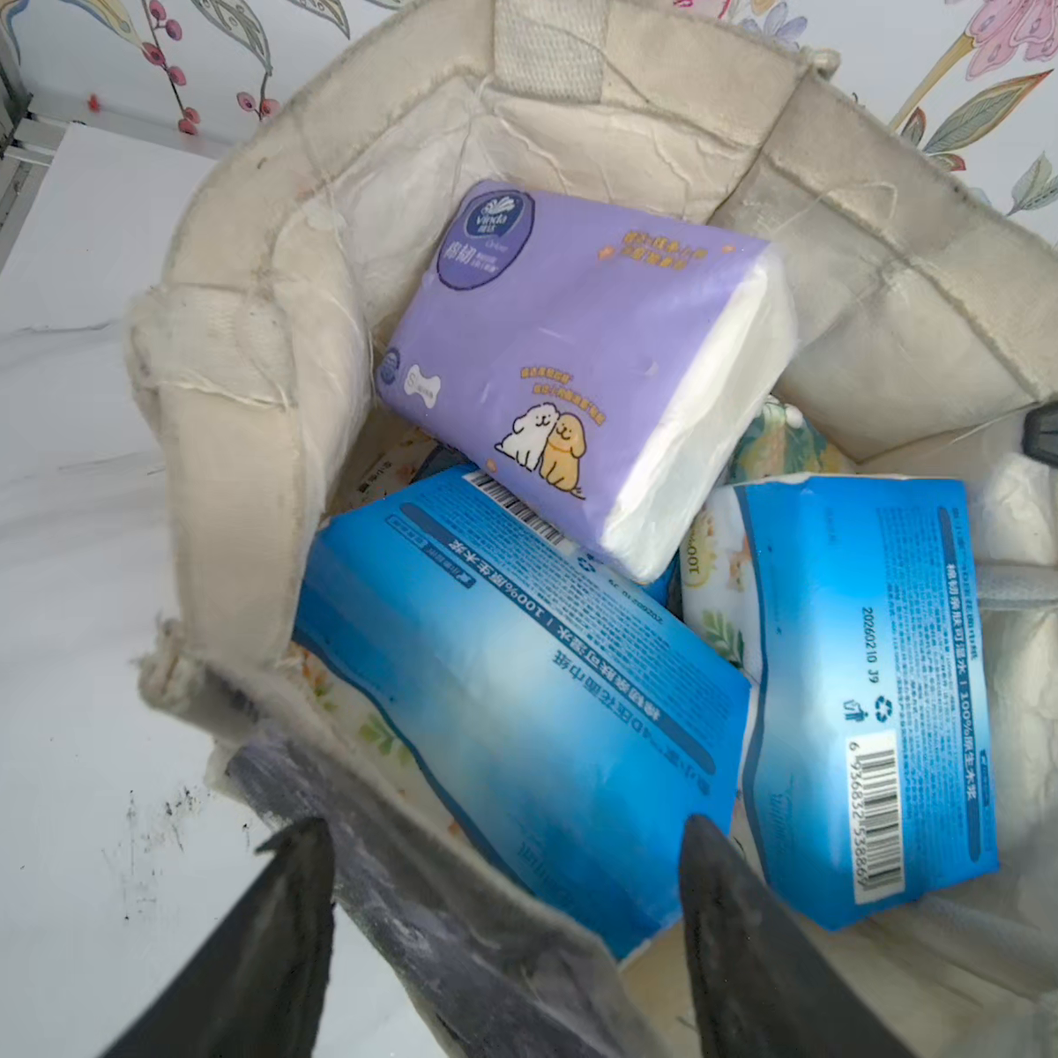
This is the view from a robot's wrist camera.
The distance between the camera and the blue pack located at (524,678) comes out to 15.2 cm.
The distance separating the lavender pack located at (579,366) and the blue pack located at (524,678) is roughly 8.7 cm.
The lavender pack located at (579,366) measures 11.9 cm across.
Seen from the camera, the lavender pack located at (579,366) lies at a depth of 17.8 cm.
